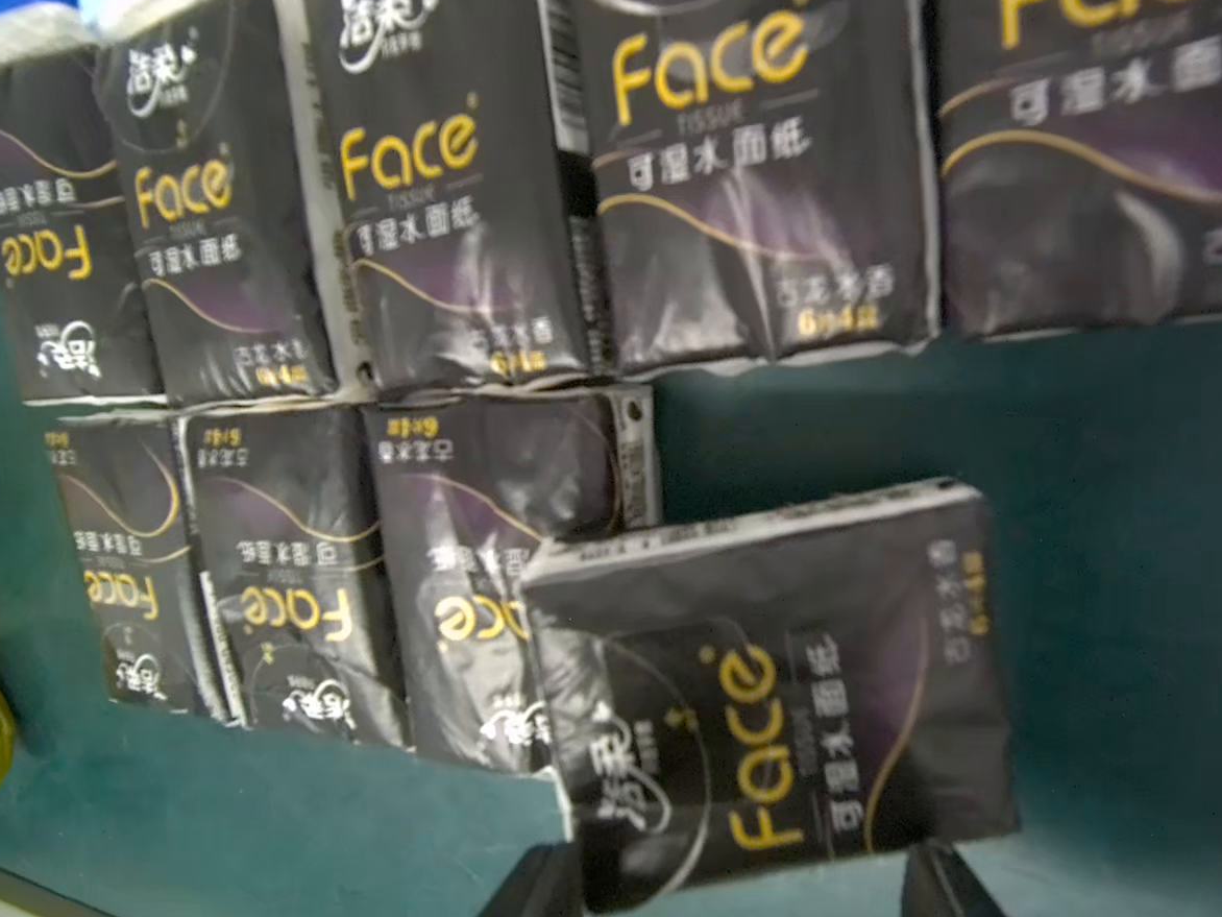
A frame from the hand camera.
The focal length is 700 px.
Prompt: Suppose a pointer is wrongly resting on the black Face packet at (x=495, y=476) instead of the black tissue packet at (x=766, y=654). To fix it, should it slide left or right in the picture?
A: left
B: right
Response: B: right

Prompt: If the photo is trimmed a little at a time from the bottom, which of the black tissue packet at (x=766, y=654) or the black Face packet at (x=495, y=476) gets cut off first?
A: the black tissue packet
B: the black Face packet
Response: A: the black tissue packet

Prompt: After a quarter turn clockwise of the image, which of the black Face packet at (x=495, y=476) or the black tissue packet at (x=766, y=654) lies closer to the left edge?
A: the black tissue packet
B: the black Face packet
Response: A: the black tissue packet

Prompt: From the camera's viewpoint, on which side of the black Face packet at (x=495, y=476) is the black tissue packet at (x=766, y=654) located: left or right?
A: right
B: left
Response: A: right

